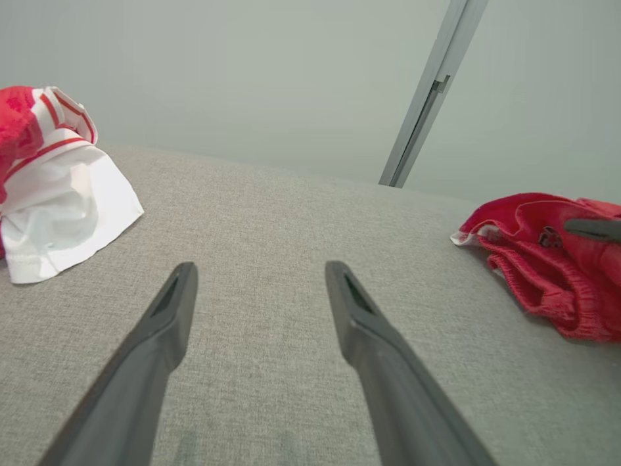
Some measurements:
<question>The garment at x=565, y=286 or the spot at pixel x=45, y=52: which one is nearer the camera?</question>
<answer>The garment at x=565, y=286.</answer>
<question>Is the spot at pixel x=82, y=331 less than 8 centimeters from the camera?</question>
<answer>No.</answer>
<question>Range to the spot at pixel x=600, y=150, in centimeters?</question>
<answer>83 centimeters.</answer>
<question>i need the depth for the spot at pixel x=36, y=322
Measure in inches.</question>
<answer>6 inches.</answer>
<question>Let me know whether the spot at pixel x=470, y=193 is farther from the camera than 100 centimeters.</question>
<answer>No.</answer>
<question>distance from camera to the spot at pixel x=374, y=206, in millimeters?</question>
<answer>391 millimeters.</answer>
